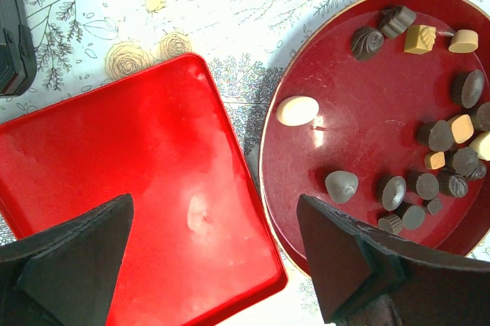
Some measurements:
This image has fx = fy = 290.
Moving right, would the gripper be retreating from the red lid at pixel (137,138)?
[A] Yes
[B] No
[A] Yes
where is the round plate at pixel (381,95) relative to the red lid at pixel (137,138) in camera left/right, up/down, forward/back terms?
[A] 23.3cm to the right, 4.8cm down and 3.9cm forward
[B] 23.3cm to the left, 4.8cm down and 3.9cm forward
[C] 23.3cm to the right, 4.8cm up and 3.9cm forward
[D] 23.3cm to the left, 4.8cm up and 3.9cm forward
[C] 23.3cm to the right, 4.8cm up and 3.9cm forward
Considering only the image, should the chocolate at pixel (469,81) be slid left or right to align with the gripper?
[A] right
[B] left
[B] left
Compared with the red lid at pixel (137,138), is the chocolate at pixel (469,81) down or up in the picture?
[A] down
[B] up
[B] up
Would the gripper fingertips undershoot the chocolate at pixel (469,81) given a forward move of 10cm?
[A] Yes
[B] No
[A] Yes
